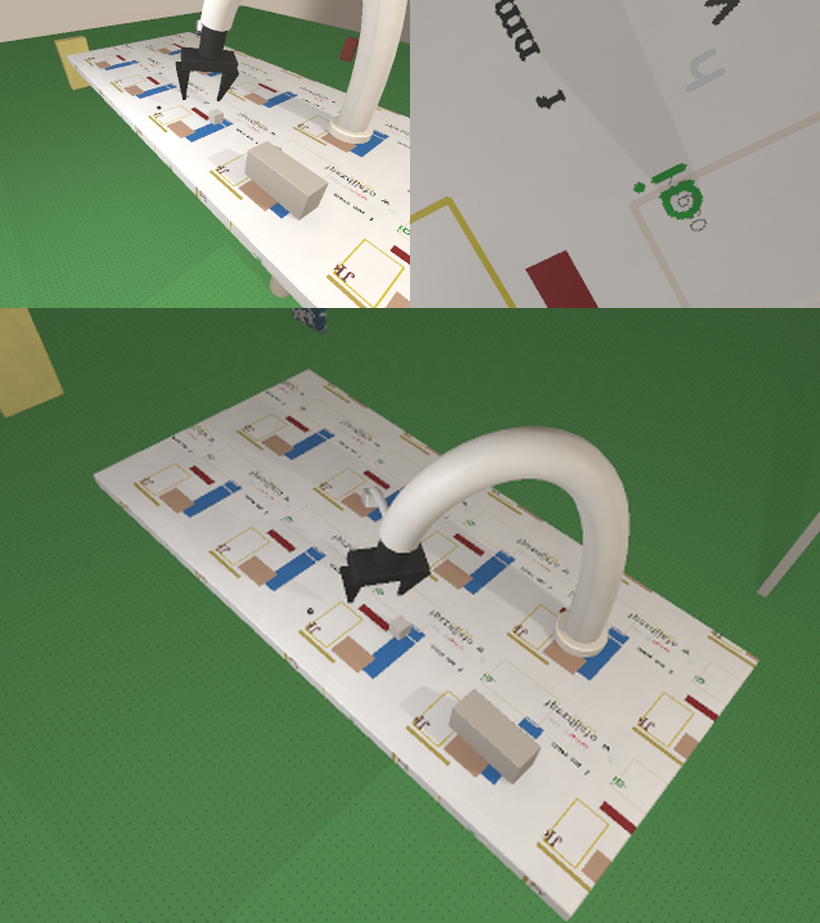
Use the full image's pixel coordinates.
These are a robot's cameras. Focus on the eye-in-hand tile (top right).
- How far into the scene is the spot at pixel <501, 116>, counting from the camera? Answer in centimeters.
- Close to 17.1 cm.
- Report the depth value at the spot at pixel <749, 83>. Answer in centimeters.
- Estimated at 16.3 cm.
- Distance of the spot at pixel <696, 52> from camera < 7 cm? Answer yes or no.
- No
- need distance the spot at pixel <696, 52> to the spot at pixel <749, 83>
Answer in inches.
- Straight line: 0.7 in.
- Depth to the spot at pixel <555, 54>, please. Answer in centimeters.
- It's about 16.7 cm away.
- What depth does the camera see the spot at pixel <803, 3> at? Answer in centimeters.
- 15.8 cm, roughly.
